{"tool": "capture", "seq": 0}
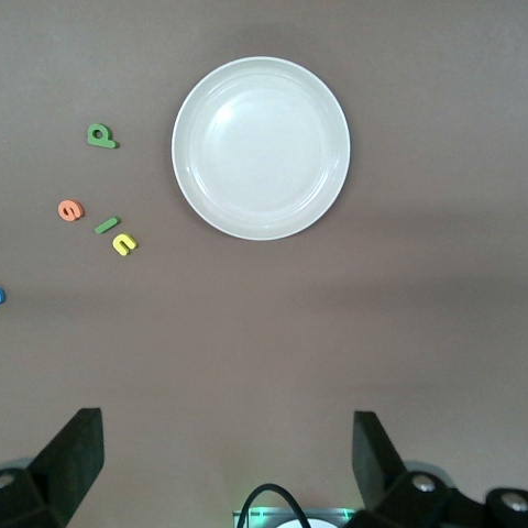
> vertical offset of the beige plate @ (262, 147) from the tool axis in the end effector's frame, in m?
Up 0.156 m
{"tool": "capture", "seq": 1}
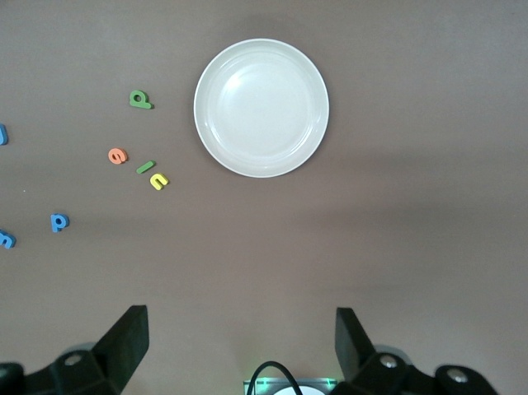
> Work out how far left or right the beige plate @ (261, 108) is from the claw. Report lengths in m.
Right 0.006 m
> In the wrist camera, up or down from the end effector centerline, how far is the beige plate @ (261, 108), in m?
Up 0.159 m
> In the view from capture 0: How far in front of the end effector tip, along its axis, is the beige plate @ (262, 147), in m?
0.345 m
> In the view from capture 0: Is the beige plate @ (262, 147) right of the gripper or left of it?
Right
